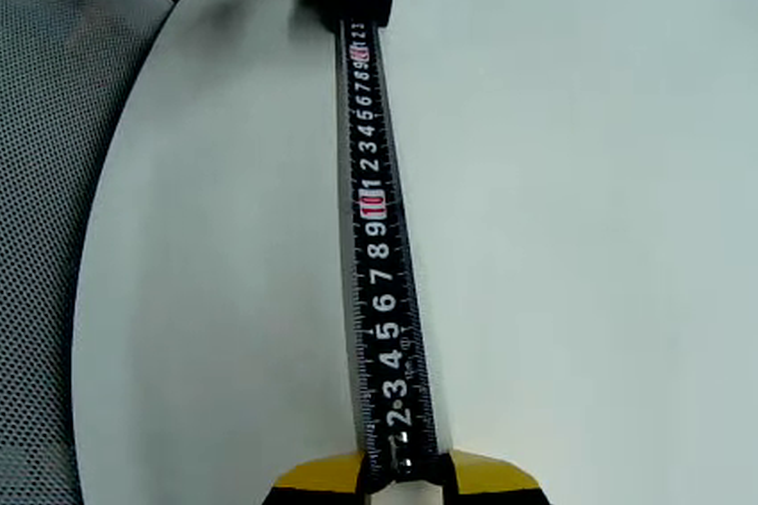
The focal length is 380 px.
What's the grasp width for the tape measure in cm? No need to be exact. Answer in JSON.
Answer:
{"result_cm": 2}
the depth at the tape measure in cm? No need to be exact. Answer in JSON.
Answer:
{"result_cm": 11}
